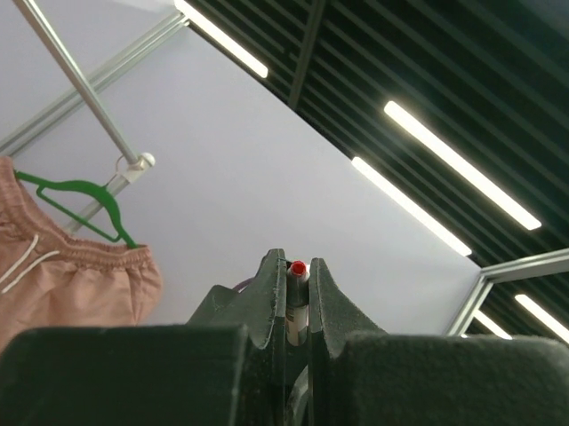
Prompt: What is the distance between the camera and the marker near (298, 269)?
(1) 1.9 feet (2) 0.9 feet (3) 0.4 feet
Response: 3

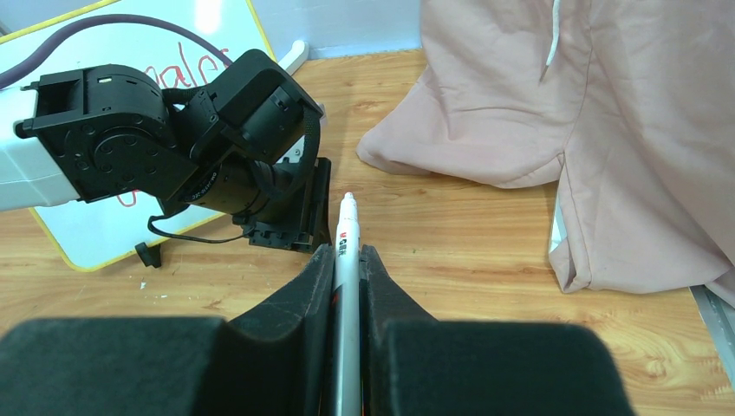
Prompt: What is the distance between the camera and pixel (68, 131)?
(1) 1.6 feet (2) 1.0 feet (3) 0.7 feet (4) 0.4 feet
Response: 3

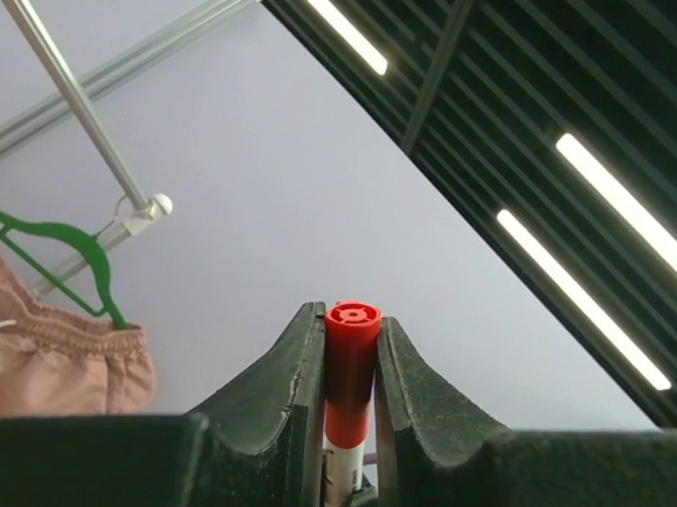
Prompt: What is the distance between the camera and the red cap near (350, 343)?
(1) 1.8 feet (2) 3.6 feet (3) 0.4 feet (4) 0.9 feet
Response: 3

